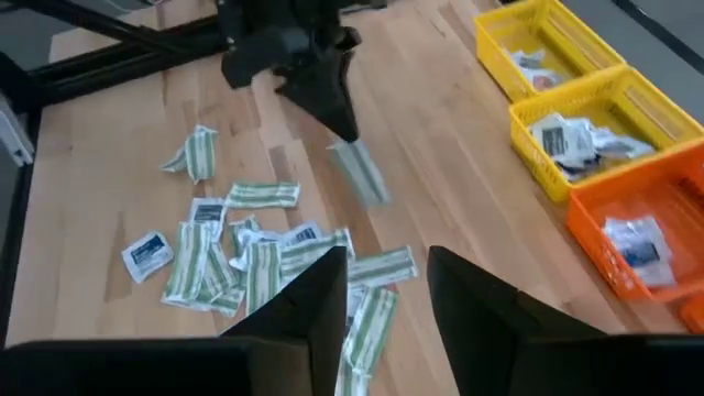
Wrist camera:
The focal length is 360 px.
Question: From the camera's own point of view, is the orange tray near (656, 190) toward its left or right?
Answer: Right.

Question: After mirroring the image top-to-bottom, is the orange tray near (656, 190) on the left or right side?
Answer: Right.

